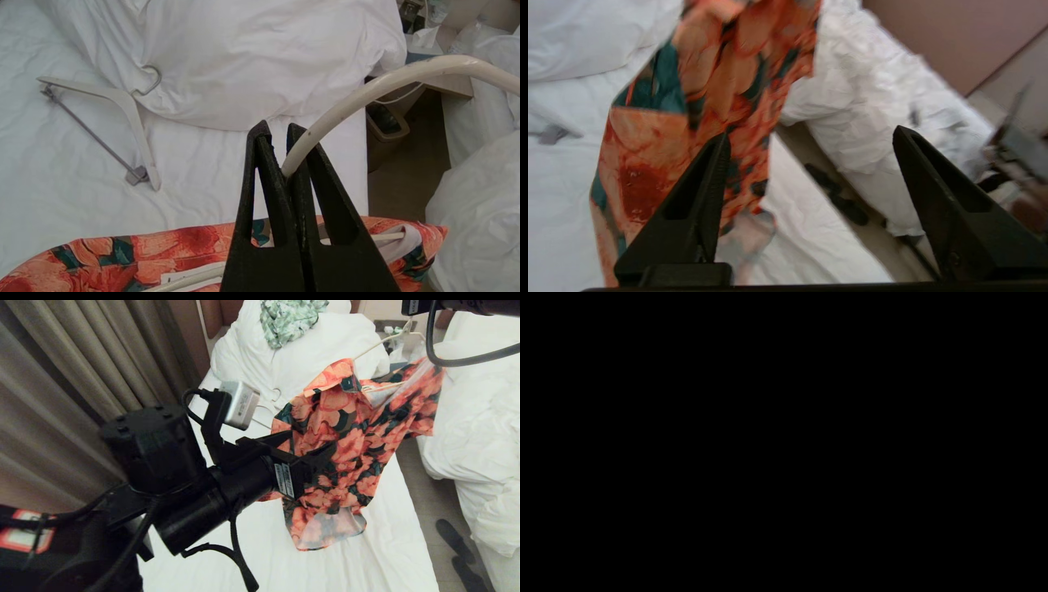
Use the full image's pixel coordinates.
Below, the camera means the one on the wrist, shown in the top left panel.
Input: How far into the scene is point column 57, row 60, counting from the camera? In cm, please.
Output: 101.5 centimeters
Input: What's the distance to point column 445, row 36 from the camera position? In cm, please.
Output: 153.0 centimeters
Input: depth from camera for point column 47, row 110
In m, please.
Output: 0.921 meters
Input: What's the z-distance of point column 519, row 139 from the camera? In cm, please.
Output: 108.7 centimeters
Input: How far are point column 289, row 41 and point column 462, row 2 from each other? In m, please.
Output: 1.009 meters
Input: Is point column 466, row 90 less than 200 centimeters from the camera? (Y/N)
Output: Y
